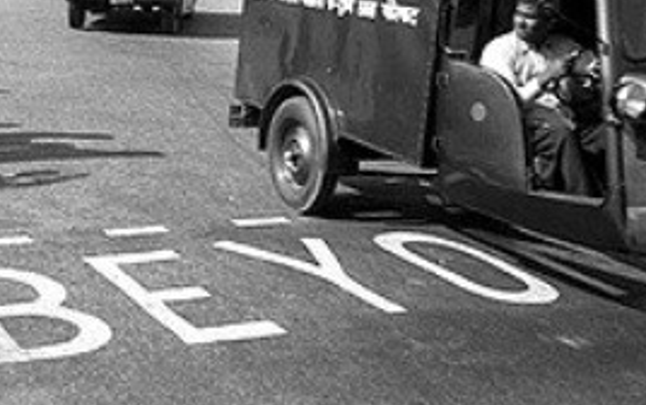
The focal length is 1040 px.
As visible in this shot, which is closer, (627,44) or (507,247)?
(627,44)

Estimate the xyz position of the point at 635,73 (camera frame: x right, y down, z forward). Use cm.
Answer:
(160, -67, 540)

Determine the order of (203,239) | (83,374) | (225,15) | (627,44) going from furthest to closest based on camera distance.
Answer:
(225,15) → (203,239) → (627,44) → (83,374)

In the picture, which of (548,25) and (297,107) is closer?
(548,25)

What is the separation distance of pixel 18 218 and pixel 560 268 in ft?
11.3

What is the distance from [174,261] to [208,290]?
545mm

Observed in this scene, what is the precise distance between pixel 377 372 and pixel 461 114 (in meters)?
1.99

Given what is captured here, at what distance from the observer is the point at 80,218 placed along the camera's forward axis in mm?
6817

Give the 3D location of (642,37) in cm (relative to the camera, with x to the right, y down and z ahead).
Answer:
(168, -87, 554)

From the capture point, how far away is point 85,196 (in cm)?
740

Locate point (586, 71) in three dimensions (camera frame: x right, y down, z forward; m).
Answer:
(1.43, -0.72, 5.70)

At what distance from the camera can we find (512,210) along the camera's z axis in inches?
231

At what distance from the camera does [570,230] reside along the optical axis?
5636mm

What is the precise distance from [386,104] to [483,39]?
783 mm

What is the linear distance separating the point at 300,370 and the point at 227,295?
3.29 feet

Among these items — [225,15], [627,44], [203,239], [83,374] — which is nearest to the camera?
[83,374]

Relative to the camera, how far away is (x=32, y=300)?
5186 mm

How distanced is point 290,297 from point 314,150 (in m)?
1.85

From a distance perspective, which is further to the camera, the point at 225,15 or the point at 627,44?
the point at 225,15

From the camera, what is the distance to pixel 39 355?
4528 mm

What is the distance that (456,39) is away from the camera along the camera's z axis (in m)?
6.52

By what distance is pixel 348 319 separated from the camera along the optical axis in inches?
210

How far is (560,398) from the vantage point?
181 inches
